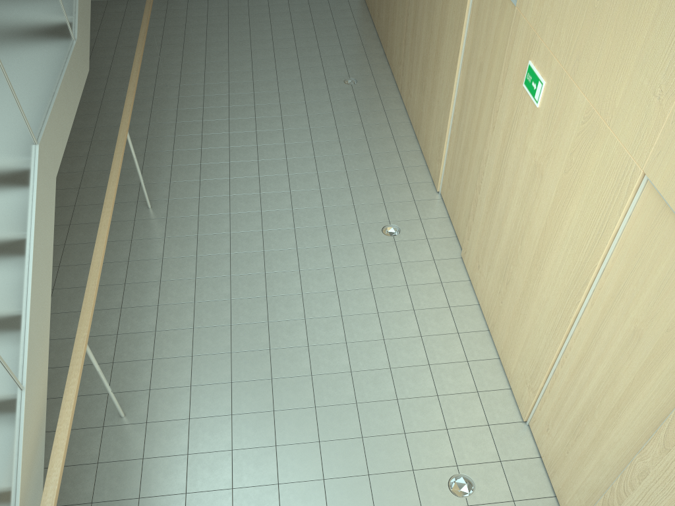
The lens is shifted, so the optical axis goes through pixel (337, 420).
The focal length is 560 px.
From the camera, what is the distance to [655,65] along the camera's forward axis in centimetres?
244

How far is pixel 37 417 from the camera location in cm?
312

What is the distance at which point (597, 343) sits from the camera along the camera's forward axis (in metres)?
3.18

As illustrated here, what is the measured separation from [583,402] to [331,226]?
330 cm

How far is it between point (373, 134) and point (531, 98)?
3465 mm

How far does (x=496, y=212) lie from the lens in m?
4.41

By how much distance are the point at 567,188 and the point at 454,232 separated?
239 cm

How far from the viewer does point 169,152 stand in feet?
21.2

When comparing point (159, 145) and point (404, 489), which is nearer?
point (404, 489)

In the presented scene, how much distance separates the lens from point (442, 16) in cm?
526

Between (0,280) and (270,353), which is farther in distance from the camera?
(270,353)

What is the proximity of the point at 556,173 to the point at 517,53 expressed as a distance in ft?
3.45

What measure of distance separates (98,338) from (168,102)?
13.5ft

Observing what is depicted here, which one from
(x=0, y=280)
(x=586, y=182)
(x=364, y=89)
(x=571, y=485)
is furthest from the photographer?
(x=364, y=89)

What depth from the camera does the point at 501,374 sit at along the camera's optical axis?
454cm

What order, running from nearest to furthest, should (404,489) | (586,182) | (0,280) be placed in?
1. (0,280)
2. (586,182)
3. (404,489)

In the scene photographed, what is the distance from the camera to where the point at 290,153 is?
254 inches

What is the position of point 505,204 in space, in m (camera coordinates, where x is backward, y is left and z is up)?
(-4.20, -1.26, 1.62)

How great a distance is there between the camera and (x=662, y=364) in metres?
2.63

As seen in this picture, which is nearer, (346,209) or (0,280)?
(0,280)

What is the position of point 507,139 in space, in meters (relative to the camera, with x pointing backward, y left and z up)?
(-4.07, -1.23, 2.04)

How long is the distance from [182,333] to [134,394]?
721 millimetres

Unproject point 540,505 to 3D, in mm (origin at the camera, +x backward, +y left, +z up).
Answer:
(-3863, -1403, -587)
